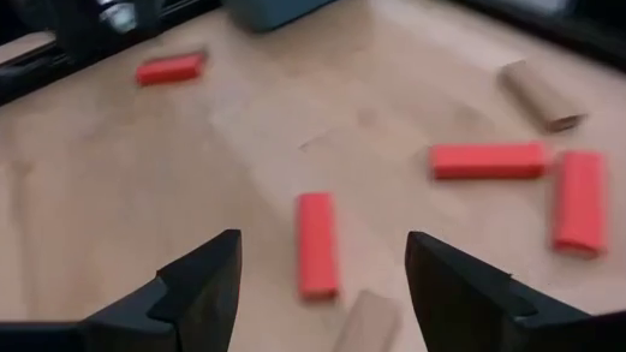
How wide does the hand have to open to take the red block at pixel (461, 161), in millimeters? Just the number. 24
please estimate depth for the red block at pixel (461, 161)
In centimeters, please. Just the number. 27.7
